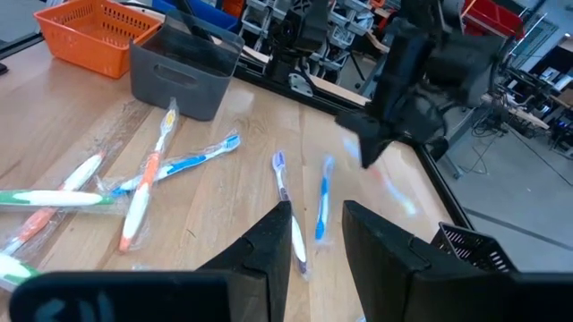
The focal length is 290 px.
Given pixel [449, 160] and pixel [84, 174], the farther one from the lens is pixel [449, 160].
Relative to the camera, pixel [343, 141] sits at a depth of 58 centimeters.
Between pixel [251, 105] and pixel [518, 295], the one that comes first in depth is pixel [518, 295].
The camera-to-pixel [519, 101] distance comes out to 247 centimeters.
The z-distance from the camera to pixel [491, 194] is 280 centimeters.
